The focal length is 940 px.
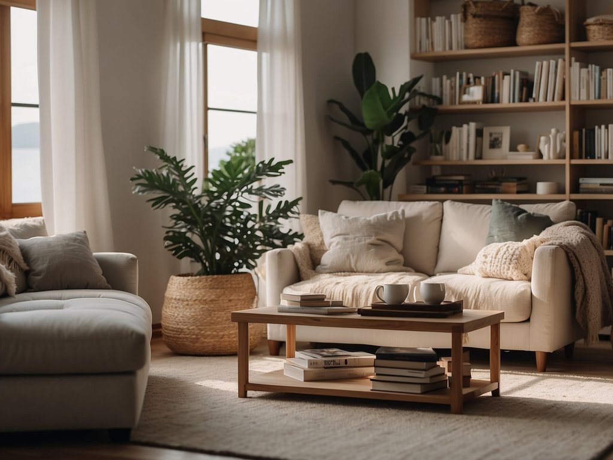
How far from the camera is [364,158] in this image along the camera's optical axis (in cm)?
676

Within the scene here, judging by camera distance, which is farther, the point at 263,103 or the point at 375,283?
the point at 263,103

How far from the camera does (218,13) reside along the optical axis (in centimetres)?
606

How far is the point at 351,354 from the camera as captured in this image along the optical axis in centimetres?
396

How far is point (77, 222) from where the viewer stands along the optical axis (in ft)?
16.2

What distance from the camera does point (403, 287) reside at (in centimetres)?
371

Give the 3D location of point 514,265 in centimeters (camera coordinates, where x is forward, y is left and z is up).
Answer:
(462, -102, -18)

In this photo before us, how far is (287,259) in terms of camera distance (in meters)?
5.11

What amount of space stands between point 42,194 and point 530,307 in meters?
2.51

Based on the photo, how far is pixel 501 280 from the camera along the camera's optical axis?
466cm

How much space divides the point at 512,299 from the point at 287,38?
8.58 feet

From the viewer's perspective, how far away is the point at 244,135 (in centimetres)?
637

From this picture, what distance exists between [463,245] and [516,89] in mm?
1646

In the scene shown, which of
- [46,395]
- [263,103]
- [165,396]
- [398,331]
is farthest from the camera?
[263,103]

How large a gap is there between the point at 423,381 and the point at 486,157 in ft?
10.9

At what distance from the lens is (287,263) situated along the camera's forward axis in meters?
5.11

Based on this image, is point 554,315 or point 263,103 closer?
point 554,315

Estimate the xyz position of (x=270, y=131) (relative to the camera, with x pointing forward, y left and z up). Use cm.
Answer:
(611, 23, 64)

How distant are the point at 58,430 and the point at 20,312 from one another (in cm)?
44

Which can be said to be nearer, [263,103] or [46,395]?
[46,395]

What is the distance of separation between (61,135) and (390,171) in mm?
2467

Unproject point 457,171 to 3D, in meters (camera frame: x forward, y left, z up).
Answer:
(6.93, -1.12, 0.43)

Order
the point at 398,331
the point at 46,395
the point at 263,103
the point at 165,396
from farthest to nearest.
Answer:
the point at 263,103, the point at 398,331, the point at 165,396, the point at 46,395
